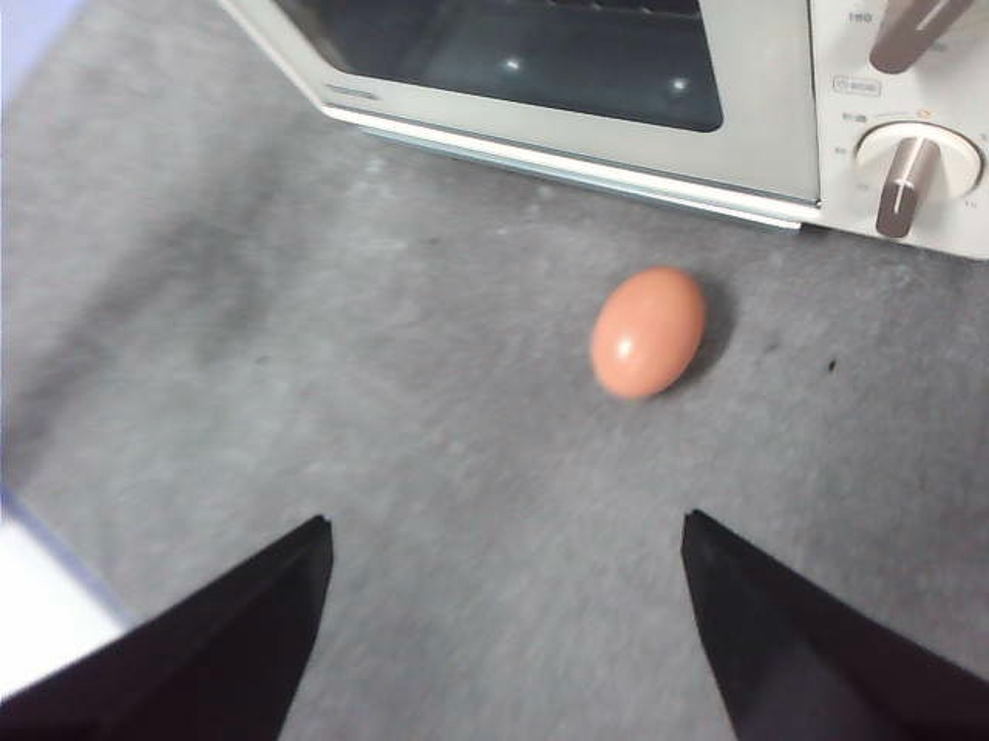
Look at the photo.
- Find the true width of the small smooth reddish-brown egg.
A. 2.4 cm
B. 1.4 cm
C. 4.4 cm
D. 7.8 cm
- C. 4.4 cm
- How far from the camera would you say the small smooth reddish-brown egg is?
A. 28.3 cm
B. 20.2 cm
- A. 28.3 cm
